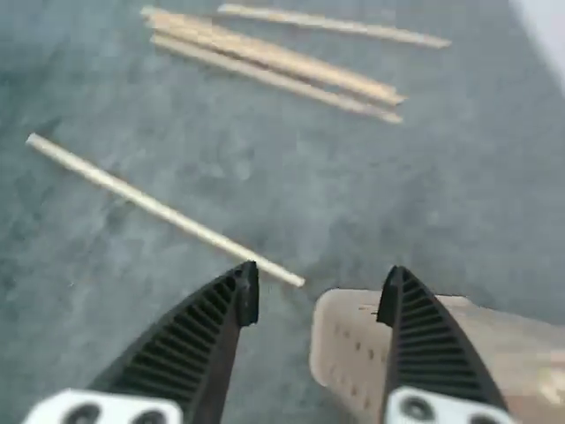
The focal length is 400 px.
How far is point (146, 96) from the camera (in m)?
0.274
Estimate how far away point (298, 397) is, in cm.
28.1
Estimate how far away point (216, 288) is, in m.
0.119
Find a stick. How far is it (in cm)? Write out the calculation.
Location: (51, 150)
Endpoints: (28, 139), (300, 286)
Span in pixels = sqrt((300 - 28)^2 + (286 - 139)^2) = 309 px
Real span ≈ 19.9 cm
Distance = focal length * real span / span in pixels = 400 * 19.9 / 309 = 25.8 cm
